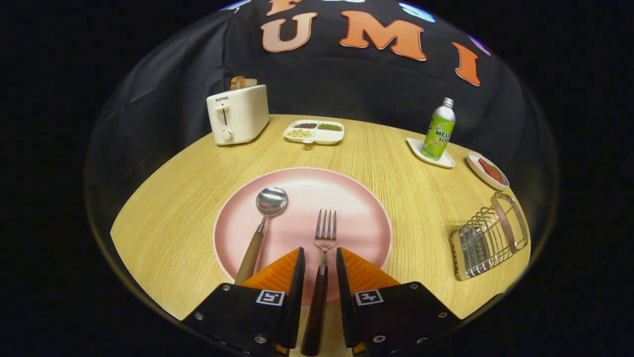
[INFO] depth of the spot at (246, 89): 296 millimeters
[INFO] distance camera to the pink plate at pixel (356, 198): 226 millimeters
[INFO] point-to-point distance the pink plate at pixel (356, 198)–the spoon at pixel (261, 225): 135 millimeters
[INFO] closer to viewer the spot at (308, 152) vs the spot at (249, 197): The spot at (249, 197)
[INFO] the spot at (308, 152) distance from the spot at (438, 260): 343 millimeters
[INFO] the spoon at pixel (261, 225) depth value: 174 millimeters
